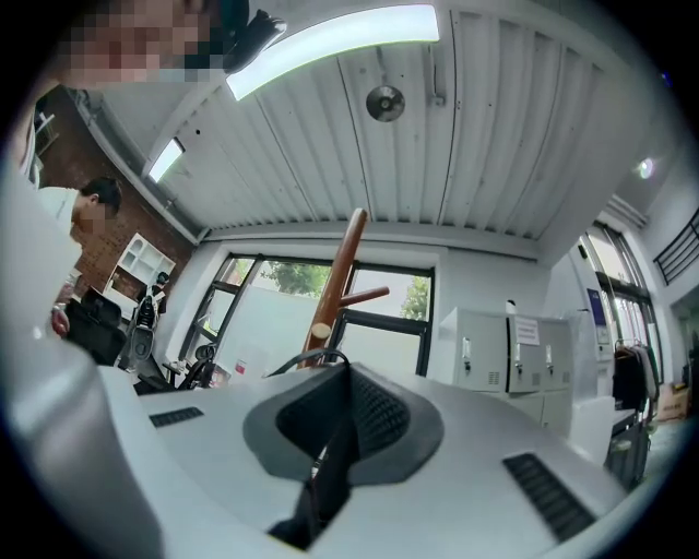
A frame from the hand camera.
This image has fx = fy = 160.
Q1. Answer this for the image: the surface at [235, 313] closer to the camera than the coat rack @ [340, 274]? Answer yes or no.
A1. No.

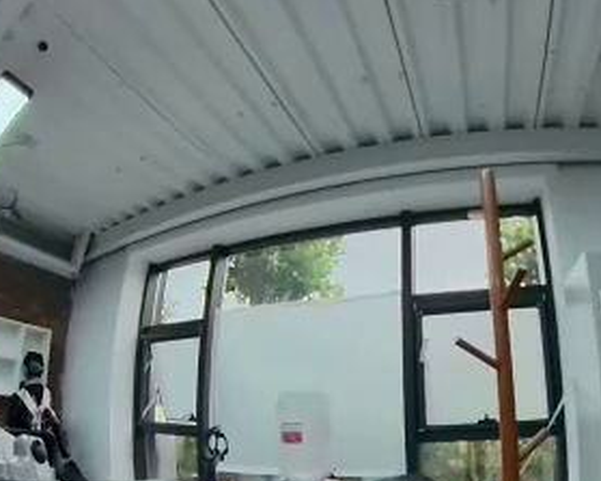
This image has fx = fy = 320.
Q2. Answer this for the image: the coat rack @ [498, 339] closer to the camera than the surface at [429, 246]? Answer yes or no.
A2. Yes.

